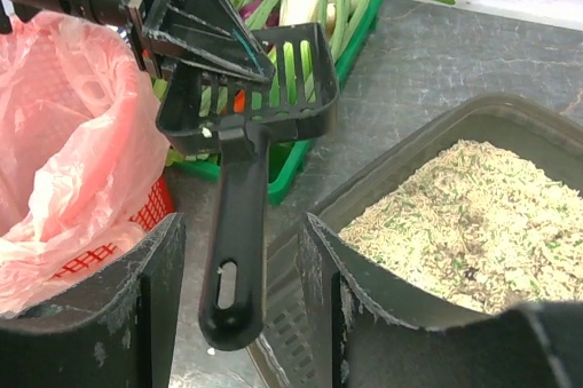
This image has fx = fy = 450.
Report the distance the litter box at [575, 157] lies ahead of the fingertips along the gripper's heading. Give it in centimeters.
Around 18.1 cm.
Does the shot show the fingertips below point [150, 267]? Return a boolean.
False.
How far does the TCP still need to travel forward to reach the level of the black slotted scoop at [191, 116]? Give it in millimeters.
Around 120 mm.
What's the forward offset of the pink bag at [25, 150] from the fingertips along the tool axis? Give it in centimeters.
Around 22.4 cm.
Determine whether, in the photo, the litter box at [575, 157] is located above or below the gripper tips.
Above.
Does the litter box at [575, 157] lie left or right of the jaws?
Right.
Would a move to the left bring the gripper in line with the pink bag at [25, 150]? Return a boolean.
True
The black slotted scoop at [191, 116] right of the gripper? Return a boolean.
False
